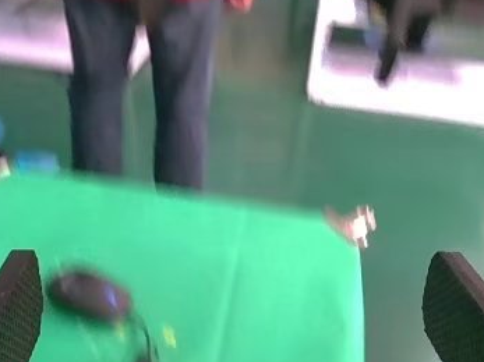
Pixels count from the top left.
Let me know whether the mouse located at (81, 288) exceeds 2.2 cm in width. Yep.
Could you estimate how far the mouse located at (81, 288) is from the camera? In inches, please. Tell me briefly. The estimated depth of the mouse located at (81, 288) from the camera is 26.9 in.
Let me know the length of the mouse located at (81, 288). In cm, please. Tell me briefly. Tip to tip, the mouse located at (81, 288) measures about 9.5 cm.
